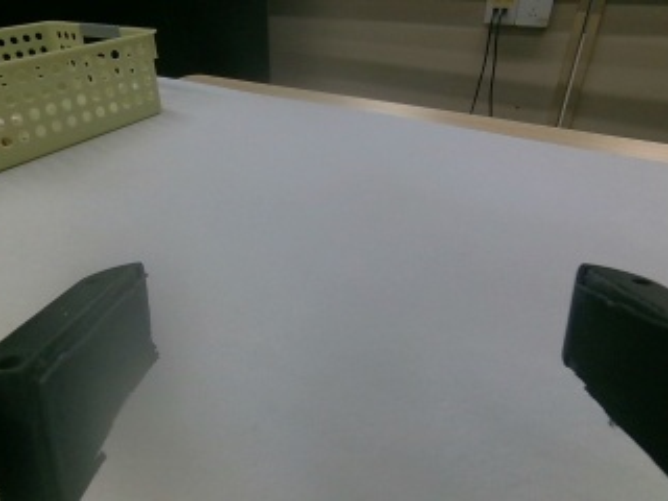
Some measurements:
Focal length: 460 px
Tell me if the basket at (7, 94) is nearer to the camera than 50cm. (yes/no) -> Yes
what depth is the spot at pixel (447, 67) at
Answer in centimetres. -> Approx. 141.7cm
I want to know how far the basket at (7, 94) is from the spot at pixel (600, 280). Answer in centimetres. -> Approx. 42.8cm
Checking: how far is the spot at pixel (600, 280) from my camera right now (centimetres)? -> Approx. 8.6cm
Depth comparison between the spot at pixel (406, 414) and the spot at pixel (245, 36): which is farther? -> The spot at pixel (245, 36)
